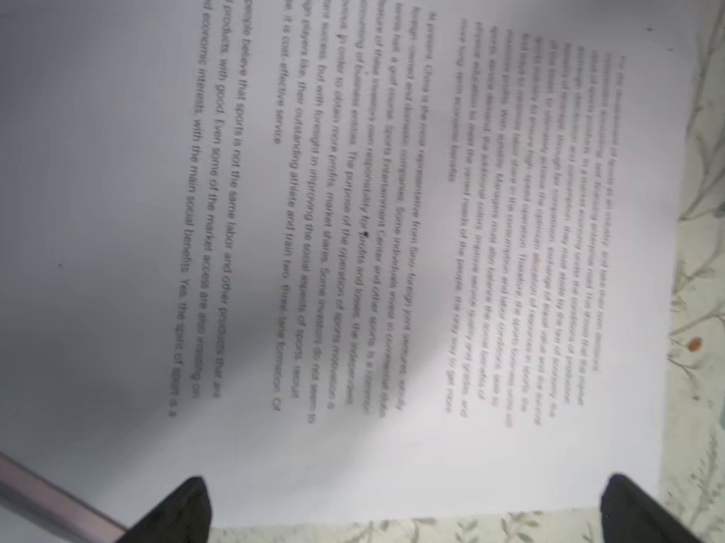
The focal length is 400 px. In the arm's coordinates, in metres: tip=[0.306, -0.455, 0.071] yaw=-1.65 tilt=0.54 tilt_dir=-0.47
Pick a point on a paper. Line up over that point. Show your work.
Paper: at (36, 157)
Going straight down, the gripper lands at: (369, 425)
Gap right in the image: about -0.103 m
Gap up in the image: about 0.085 m
Image right, in the arm's axes = (cos(yaw), sin(yaw)) = (cos(-1.65), sin(-1.65)) = (-0.079, -0.997)
Image up, in the arm's axes = (-sin(yaw), cos(yaw)) = (0.997, -0.079)
Move = gap right * image right + gap up * image up = -0.103 * (-0.079, -0.997) + 0.085 * (0.997, -0.079) = (0.093, 0.096) m
New position = tip + move = (0.306, -0.455) + (0.093, 0.096) = (0.399, -0.359) m
Length of the move = sqrt(0.093^2 + 0.096^2) = 0.134 m
Lined up before moving (within 0.02 m)? 0.134 >= 0.02, so no
